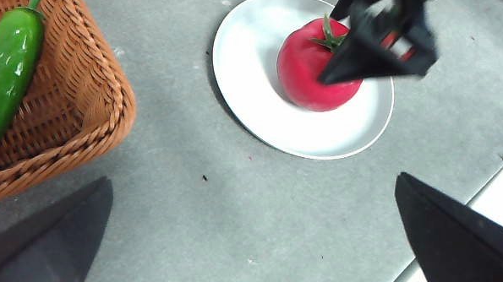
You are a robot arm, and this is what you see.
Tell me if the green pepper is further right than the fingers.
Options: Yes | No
No
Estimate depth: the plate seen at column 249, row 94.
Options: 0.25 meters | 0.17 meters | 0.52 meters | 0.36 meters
0.36 meters
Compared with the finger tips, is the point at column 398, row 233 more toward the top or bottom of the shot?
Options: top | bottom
bottom
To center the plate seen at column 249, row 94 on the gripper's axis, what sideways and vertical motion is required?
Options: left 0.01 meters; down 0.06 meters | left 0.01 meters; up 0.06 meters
left 0.01 meters; down 0.06 meters
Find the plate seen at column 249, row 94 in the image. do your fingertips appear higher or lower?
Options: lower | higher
lower
